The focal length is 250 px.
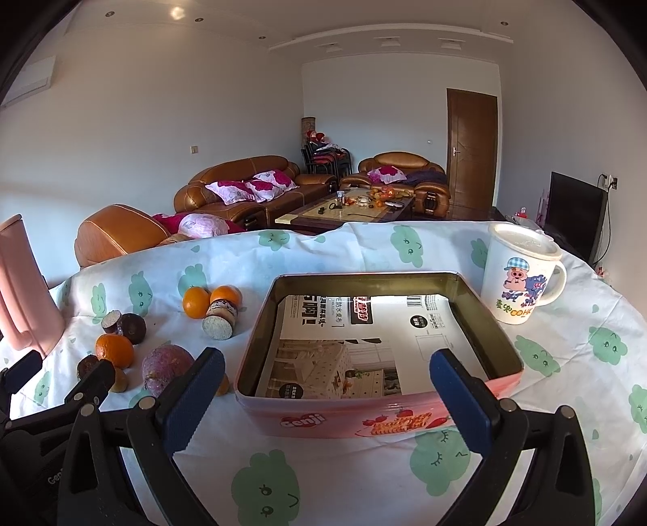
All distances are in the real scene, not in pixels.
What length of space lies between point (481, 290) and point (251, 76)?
401.1 cm

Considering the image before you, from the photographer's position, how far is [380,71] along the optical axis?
3123mm

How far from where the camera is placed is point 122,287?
275mm

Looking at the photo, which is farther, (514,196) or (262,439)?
(514,196)

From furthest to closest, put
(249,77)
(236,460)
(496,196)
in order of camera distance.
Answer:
(496,196)
(249,77)
(236,460)

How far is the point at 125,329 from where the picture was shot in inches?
8.46

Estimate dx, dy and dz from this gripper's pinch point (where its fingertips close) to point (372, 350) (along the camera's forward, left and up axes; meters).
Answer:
(0.092, -0.041, -0.030)

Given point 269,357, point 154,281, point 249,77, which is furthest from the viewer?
point 249,77

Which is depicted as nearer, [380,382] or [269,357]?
[380,382]

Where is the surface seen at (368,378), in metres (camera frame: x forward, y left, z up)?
(0.193, -0.035, -0.083)

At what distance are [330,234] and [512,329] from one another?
0.850ft

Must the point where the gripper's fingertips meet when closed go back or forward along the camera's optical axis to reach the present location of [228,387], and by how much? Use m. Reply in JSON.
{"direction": "forward", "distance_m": 0.057}

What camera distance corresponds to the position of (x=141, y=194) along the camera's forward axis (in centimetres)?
185.2

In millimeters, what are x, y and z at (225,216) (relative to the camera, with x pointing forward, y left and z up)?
(1914, 839, 518)

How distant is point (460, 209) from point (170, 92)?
4420mm

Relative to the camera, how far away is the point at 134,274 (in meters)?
0.279

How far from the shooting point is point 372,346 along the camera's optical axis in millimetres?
225

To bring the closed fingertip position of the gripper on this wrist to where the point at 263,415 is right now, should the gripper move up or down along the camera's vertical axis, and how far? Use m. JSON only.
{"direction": "down", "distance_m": 0.049}

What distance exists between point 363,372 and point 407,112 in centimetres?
447.8

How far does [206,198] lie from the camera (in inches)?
86.54

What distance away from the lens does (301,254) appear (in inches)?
11.80

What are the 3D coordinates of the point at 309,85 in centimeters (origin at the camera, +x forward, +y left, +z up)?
(367.9, 32.7, 367.7)

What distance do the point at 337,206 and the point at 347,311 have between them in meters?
1.746

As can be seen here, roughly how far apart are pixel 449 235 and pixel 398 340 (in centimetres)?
18.9

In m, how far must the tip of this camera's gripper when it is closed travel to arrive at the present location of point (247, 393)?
0.075

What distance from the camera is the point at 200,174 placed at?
237.2 centimetres

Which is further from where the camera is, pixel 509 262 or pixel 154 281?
pixel 154 281
